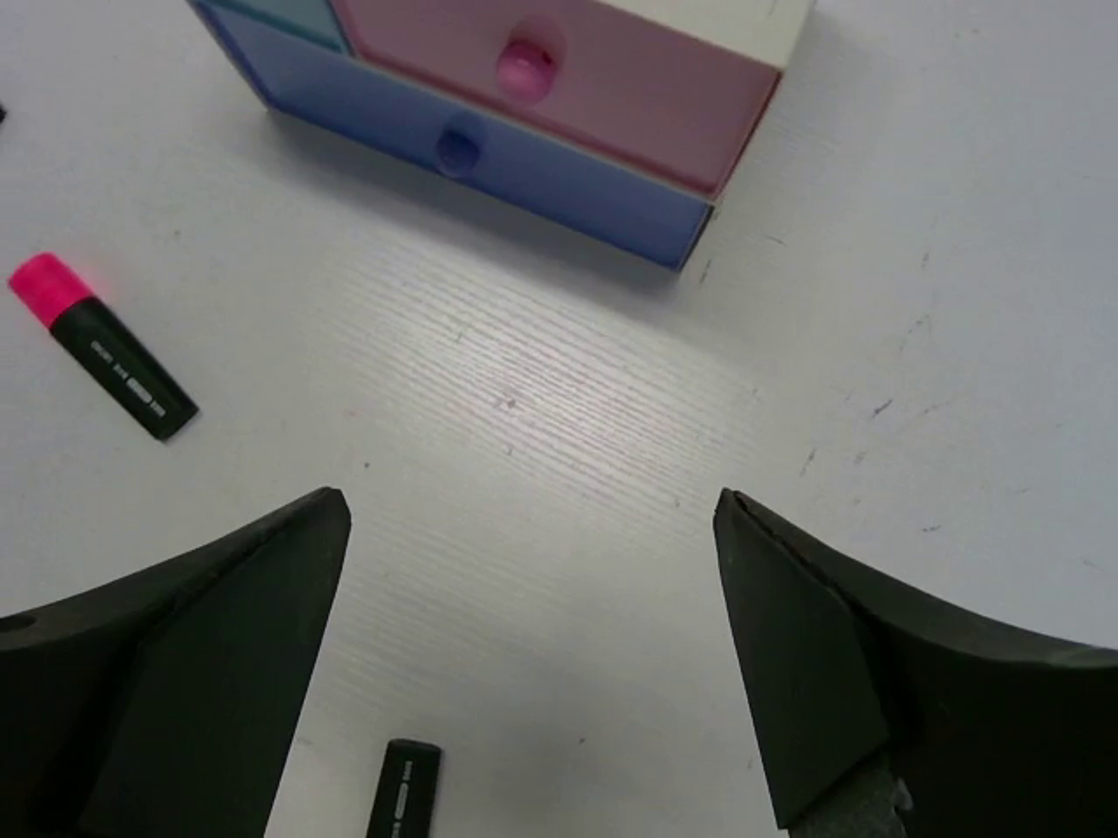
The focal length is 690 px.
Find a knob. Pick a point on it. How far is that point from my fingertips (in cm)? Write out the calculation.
Where the fingertips would meet: pixel (530, 505), depth ≈ 14.9 cm
Knob: pixel (460, 145), depth ≈ 29.5 cm
Forward = object depth - fingertip depth = 29.5 - 14.9 = 14.6 cm
Right of the fingertips ≈ -3.7 cm
Down from the fingertips ≈ -14.0 cm
Distance = √(forward² + right² + down²) = √(14.6² + (-3.7)² + (-14.0)²) = 20.6 cm
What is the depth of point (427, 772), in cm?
29.6
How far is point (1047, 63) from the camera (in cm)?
35.2
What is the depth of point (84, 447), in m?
0.32
